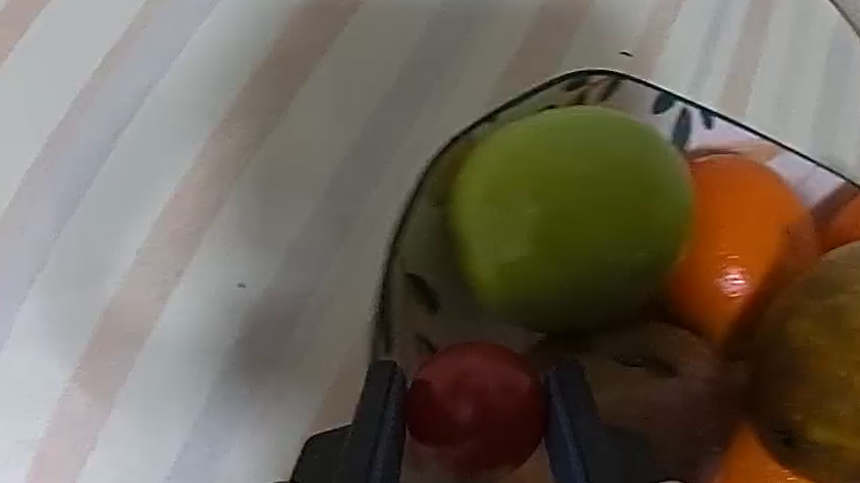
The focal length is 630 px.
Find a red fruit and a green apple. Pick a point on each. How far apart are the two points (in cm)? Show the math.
Red fruit: pixel (473, 408), depth ≈ 11.1 cm
Green apple: pixel (569, 221), depth ≈ 12.9 cm
Offset in the image plane ≈ 3.9 cm
Depth offset = 12.9 − 11.1 = 1.8 cm
Straight-line distance = √(offset in the image plane² + depth offset²) = √(3.9² + 1.8²) = 4.3 cm
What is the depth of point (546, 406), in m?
0.115
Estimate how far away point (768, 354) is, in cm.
13.4
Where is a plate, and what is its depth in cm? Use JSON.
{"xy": [409, 257], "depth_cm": 15.0}
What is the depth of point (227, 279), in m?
0.159
